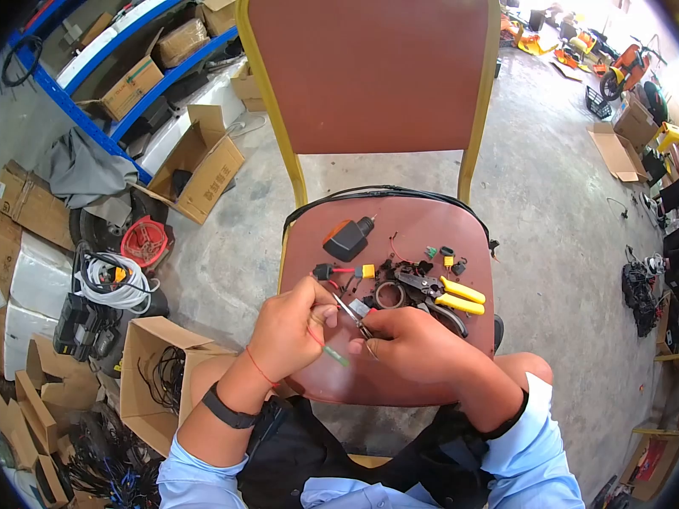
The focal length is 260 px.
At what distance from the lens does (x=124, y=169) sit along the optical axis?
2.601 ft

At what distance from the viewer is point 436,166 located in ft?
3.332

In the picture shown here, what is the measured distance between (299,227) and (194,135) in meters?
1.004

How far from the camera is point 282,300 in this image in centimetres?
25.4

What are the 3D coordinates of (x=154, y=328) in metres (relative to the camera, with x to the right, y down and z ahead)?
(-0.584, 0.231, 0.645)

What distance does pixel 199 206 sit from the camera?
40.49 inches

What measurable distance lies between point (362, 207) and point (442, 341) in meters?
0.323

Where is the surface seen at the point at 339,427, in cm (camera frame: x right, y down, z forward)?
(0.0, 58.0, 73.5)

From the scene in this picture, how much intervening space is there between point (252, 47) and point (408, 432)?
107.5 centimetres

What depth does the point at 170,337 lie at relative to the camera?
63.0cm

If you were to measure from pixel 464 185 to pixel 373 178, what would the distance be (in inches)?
22.49

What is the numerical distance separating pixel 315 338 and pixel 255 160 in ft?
3.625

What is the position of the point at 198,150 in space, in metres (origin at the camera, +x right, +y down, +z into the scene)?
(-0.741, -0.552, 1.150)

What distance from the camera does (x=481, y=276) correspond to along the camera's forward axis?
414 mm

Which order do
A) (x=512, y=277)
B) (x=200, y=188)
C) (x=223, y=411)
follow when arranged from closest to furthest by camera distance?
(x=223, y=411)
(x=512, y=277)
(x=200, y=188)

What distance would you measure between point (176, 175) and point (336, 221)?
110.6cm

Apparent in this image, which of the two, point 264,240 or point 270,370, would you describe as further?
point 264,240

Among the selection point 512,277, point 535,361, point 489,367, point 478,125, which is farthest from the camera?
point 512,277

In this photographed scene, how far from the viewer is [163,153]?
0.995 metres

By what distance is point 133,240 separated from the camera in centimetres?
95.0

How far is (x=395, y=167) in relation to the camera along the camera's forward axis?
1027mm

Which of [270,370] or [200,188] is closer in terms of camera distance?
[270,370]

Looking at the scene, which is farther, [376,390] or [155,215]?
[155,215]
